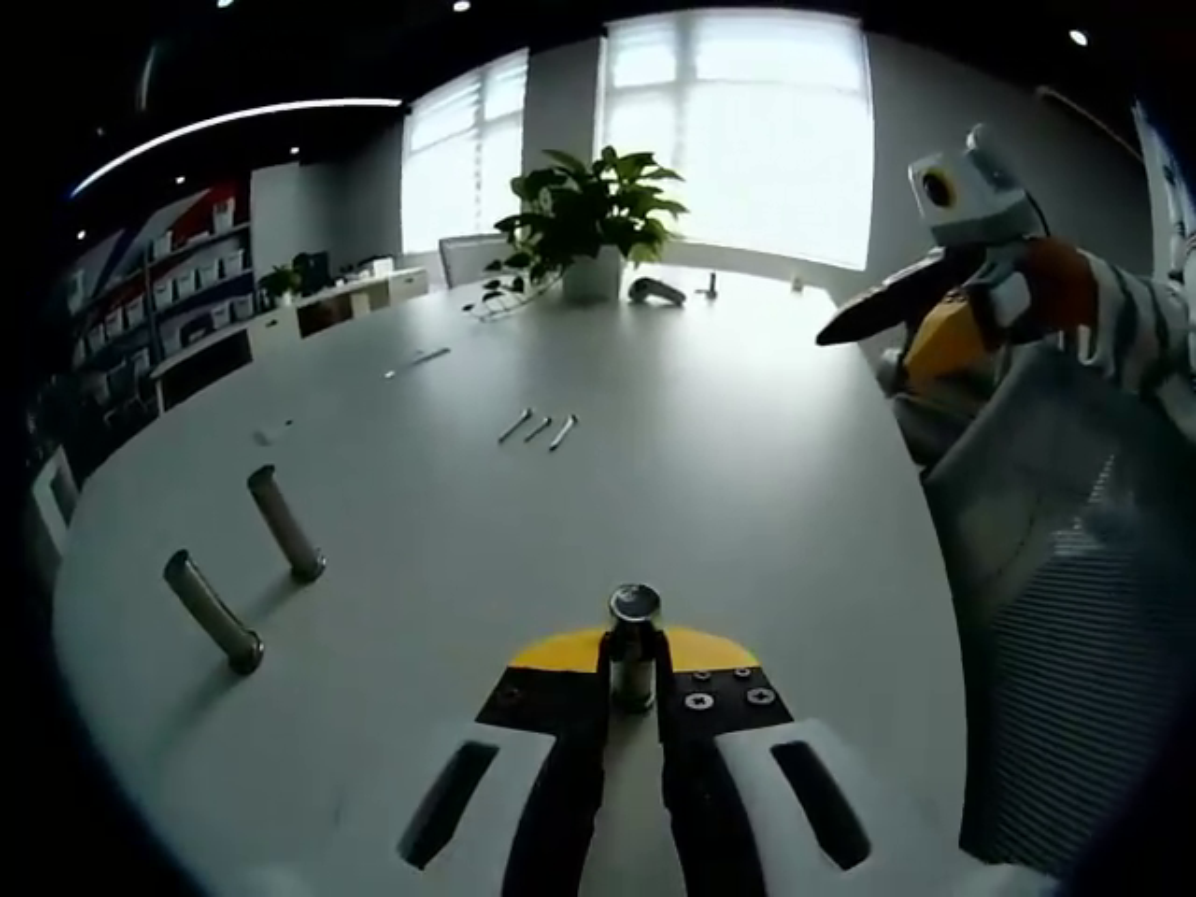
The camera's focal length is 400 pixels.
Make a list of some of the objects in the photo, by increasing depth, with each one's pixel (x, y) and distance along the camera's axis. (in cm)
- green potted plant: [578, 223]; 69.5 cm
- gray chair: [464, 260]; 142.5 cm
- white cabinet: [408, 283]; 256.2 cm

